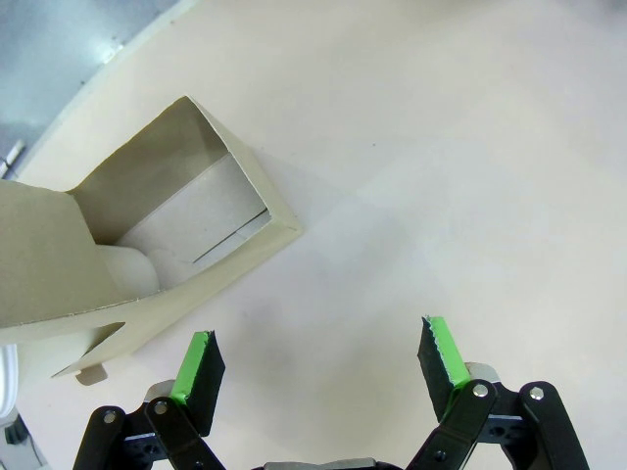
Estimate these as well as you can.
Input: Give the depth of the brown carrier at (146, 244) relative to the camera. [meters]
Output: About 0.264 m
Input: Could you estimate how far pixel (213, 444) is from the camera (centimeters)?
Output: About 24.0 cm
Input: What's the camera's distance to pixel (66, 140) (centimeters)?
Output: About 29.0 cm
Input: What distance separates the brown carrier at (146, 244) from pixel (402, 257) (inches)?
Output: About 7.7 in
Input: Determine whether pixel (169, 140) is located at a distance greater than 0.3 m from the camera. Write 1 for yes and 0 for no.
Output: 0
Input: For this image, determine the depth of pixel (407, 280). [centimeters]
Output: About 23.2 cm
